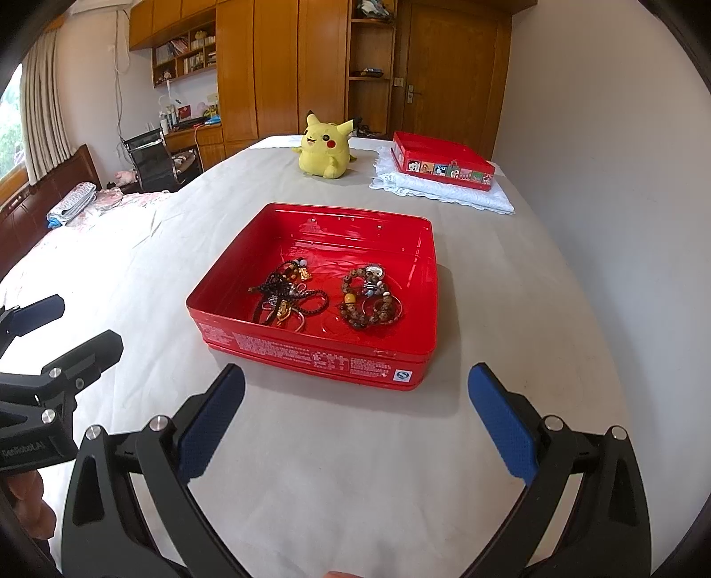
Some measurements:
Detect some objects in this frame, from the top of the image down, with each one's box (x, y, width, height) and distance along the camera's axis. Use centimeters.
1. yellow Pikachu plush toy: [293, 111, 64, 68]; 55.9 cm
2. black office chair: [124, 129, 60, 64]; 168.1 cm
3. red tin box: [392, 131, 103, 61]; 56.9 cm
4. red box lid: [393, 131, 102, 44]; 69.4 cm
5. folded blanket: [370, 146, 144, 68]; 58.7 cm
6. red tin box: [187, 204, 251, 186]; 41.5 cm
7. black cord necklace: [249, 260, 80, 65]; 34.0 cm
8. beaded bracelet: [339, 265, 64, 64]; 30.7 cm

